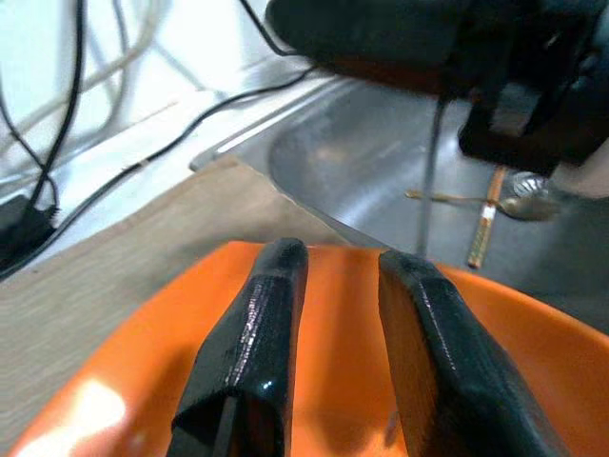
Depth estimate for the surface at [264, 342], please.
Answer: 2.5 inches
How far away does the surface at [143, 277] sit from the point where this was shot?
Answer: 11.0 inches
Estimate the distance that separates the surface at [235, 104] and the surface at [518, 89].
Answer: 16.9 inches
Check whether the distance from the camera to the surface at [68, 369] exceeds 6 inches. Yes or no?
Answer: Yes
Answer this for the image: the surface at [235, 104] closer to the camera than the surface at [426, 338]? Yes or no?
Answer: No
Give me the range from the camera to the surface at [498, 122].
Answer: 4.0 inches
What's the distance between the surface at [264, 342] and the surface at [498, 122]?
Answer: 3.3 inches
